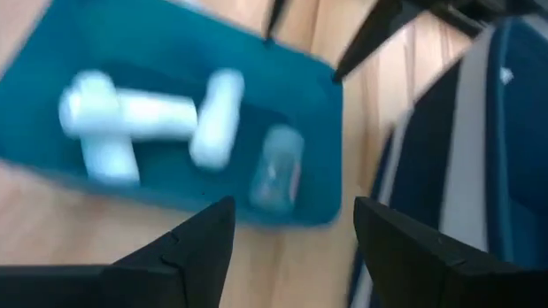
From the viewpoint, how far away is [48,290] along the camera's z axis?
1.33 inches

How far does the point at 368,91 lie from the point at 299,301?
237mm

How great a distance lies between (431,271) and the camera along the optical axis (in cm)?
6.4

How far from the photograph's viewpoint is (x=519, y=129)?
29.8cm

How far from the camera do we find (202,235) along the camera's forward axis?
70 mm

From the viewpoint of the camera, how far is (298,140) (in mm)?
241

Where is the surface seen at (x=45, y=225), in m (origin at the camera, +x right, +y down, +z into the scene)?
(-0.140, 0.044, 0.172)

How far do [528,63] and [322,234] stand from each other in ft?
0.789

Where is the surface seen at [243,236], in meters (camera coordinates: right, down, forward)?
(-0.023, 0.063, 0.215)

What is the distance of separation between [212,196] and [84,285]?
0.184m

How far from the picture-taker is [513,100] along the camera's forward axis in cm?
28.1

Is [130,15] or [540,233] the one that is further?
[540,233]

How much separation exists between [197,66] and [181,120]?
0.188 feet

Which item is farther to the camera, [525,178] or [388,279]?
[525,178]

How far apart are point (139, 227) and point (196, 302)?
14.7 cm

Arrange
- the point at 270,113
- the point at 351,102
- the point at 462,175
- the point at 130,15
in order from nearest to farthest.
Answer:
1. the point at 462,175
2. the point at 130,15
3. the point at 270,113
4. the point at 351,102

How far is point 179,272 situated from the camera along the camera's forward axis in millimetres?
55

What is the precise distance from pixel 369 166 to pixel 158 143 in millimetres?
201

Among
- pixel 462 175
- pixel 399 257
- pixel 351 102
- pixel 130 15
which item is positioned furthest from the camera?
pixel 351 102

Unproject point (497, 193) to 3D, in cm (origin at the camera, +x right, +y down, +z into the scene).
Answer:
(10.8, 1.9, 13.7)

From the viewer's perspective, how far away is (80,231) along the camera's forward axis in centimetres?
17.7

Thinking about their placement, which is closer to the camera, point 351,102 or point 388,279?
point 388,279

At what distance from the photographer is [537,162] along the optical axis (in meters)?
0.313
